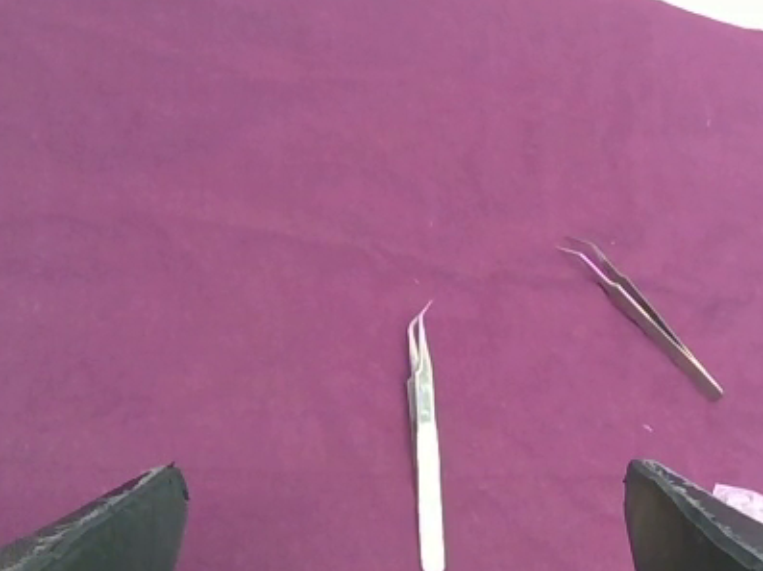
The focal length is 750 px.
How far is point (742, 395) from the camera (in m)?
0.410
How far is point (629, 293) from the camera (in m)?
0.408
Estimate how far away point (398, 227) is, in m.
0.361
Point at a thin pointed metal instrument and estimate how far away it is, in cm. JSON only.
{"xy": [623, 295], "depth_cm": 40.0}
